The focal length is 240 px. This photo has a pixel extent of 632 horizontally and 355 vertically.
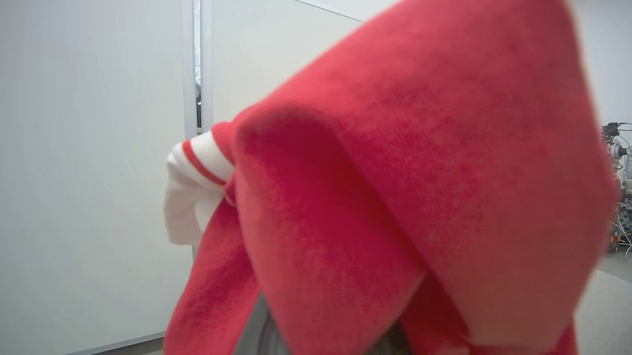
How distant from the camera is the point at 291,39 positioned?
90.5cm

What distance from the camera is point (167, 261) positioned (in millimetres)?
786

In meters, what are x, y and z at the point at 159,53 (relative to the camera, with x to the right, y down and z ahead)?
(-0.472, -0.374, 0.720)

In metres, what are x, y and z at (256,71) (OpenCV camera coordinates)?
(-0.209, -0.373, 0.858)

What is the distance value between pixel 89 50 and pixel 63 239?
21.12 inches

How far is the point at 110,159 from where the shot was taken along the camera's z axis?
69.3 centimetres

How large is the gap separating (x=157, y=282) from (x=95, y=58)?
69.8 cm

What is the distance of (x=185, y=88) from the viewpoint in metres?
0.764

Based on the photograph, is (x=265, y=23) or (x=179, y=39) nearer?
(x=179, y=39)

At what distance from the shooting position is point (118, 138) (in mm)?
696

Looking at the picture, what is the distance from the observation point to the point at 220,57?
80.1 cm

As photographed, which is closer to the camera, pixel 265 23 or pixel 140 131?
pixel 140 131

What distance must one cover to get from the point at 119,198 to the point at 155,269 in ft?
0.838

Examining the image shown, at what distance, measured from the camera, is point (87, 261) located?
0.686m

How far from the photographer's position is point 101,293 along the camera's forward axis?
0.709 meters

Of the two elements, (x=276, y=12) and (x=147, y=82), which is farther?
(x=276, y=12)

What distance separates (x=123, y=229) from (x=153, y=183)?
163 millimetres

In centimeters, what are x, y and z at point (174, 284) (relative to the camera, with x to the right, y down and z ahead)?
(-47.2, 36.4, 80.1)

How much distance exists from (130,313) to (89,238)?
274mm

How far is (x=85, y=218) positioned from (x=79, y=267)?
0.494 ft

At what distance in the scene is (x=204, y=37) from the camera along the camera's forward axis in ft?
2.530
